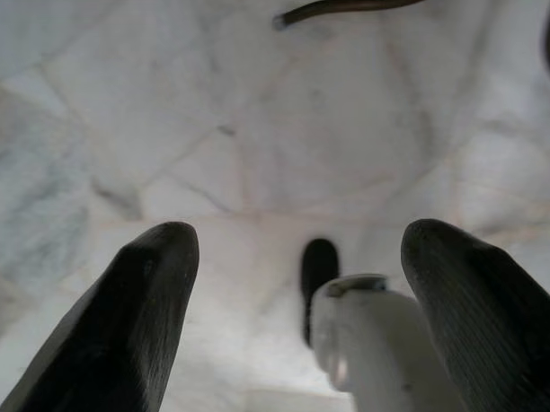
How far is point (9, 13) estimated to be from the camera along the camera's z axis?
2.783 ft

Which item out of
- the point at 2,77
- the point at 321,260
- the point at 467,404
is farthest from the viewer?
the point at 2,77

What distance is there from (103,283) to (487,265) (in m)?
0.073

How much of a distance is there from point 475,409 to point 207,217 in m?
0.627

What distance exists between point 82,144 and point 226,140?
0.302m

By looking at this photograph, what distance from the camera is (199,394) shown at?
664mm

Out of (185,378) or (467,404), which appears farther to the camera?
(185,378)

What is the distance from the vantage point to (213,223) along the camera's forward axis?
67.3 centimetres

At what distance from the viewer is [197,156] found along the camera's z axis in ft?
2.235

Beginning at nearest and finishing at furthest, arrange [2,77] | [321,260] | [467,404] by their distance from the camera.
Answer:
1. [467,404]
2. [321,260]
3. [2,77]

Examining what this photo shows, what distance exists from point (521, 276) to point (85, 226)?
740 millimetres

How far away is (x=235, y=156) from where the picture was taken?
67.7 centimetres

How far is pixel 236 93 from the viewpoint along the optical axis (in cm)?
68.9

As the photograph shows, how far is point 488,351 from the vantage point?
6.5cm

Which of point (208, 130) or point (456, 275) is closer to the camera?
point (456, 275)

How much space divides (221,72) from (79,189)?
1.172 feet

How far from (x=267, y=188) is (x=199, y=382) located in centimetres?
38.0

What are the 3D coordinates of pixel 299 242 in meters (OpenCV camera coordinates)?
(0.044, 0.067, 0.666)

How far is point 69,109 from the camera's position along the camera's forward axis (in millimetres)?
774

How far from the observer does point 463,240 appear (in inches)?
3.22

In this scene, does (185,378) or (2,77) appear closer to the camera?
(185,378)

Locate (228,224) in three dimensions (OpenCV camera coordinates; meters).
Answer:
(-0.086, 0.035, 0.672)

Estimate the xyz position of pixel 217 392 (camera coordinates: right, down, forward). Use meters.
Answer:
(-0.107, 0.344, 0.663)
